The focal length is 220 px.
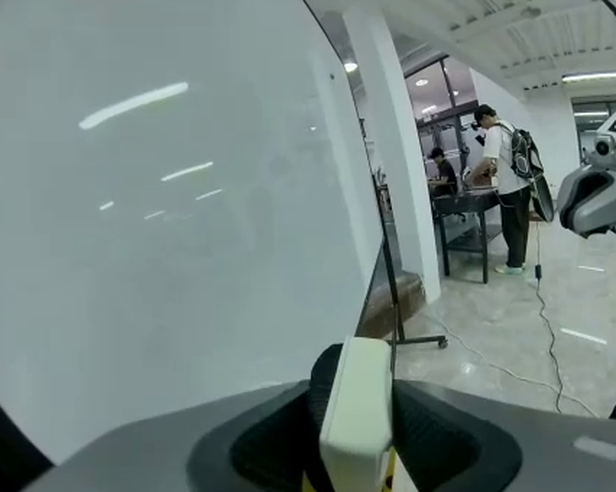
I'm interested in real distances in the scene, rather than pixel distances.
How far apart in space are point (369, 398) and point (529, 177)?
8.010ft

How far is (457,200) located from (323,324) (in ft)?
6.579

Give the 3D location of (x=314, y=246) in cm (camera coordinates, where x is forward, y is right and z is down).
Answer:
(30.3, 0.9, 0.1)

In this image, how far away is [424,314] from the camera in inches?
61.85

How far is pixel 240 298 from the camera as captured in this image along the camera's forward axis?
163mm

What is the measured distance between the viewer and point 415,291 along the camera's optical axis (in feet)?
5.283

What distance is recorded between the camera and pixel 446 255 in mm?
1995

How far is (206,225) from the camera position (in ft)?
0.490

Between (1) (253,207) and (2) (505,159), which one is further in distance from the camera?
(2) (505,159)

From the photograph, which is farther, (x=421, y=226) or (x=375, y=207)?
(x=421, y=226)

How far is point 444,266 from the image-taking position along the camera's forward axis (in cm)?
203.9

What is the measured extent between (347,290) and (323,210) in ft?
0.511

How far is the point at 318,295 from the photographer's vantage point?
0.285 meters

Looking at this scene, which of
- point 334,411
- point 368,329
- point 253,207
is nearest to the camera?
point 334,411

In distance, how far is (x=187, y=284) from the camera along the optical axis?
0.126 metres

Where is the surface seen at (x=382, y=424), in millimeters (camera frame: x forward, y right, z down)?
(58, 24, 63)

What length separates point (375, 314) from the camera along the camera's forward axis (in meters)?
1.417

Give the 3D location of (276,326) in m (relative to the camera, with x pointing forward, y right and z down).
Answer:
(0.194, -0.030, 0.073)

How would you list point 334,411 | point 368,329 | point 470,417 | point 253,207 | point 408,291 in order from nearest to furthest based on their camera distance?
point 470,417 < point 334,411 < point 253,207 < point 368,329 < point 408,291

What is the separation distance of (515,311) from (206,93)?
2045 mm

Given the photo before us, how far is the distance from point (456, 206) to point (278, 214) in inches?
80.73

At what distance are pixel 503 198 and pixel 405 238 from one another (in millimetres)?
1091

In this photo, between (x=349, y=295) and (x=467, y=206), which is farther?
(x=467, y=206)
